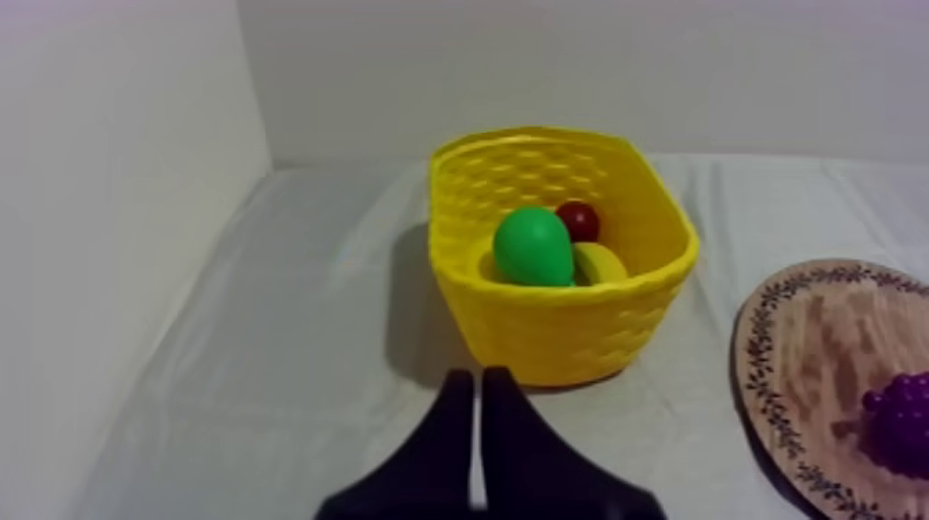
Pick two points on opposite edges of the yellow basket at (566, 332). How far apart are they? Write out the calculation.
Physical size ≈ 17.5 cm
Opposite edges: (430, 256), (696, 256)
Apparent size = 696 − 430 = 266 px
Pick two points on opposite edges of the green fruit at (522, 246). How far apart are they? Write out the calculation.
Physical size ≈ 6.4 cm
Opposite edges: (494, 246), (570, 246)
Apparent size = 570 − 494 = 76 px
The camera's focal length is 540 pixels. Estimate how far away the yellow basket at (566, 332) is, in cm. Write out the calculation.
Distance from the camera = focal length × physical size / apparent size = 540 × 17.5 / 266 = 35.5 cm
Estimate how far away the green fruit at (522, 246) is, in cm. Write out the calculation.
Distance from the camera = focal length × physical size / apparent size = 540 × 6.4 / 76 = 45.5 cm
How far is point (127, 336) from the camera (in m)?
0.425
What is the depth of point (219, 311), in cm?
50.4
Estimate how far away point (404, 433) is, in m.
0.373
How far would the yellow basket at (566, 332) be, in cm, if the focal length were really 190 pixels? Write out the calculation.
Distance from the camera = focal length × physical size / apparent size = 190 × 17.5 / 266 = 12.5 cm
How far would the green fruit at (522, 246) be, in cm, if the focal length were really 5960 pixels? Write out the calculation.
Distance from the camera = focal length × physical size / apparent size = 5960 × 6.4 / 76 = 501.9 cm
